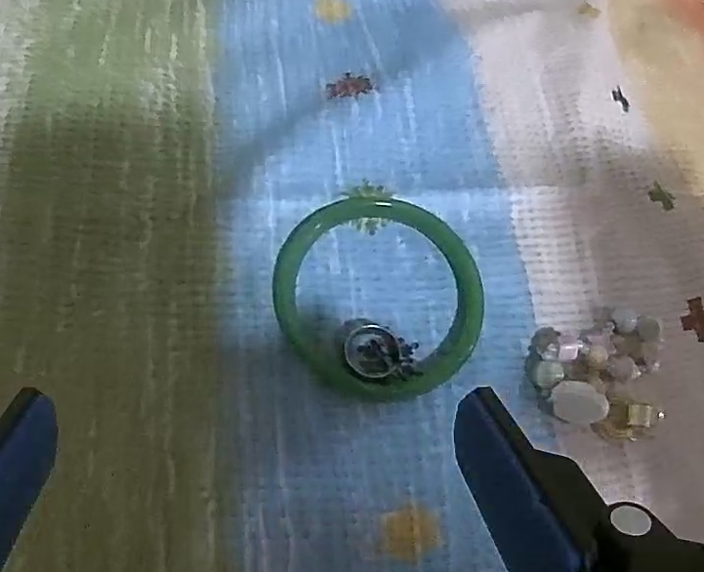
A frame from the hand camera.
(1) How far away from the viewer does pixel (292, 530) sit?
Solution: 0.174 meters.
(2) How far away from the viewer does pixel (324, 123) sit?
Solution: 0.233 meters.
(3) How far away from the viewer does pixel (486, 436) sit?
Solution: 0.105 meters.
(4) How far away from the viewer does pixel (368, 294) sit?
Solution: 0.211 meters.
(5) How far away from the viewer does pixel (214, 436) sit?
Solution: 0.180 meters.
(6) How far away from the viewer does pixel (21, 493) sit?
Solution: 0.089 meters.
